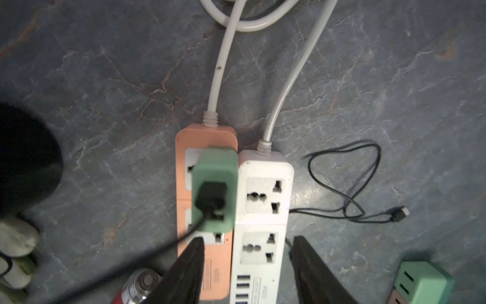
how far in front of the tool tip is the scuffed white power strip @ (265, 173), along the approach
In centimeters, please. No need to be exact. around 5 cm
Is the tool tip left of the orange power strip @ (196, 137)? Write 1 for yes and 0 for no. 0
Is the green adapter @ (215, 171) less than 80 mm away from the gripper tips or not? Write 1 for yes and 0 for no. 1
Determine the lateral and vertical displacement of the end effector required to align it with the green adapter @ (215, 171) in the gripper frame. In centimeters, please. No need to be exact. left: 2 cm, then up: 3 cm
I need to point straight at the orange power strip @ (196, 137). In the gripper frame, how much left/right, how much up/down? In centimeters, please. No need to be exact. left: 4 cm, then up: 4 cm
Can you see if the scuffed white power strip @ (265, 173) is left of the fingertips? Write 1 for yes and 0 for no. 0
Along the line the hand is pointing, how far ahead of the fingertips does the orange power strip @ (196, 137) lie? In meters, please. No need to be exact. around 0.06 m
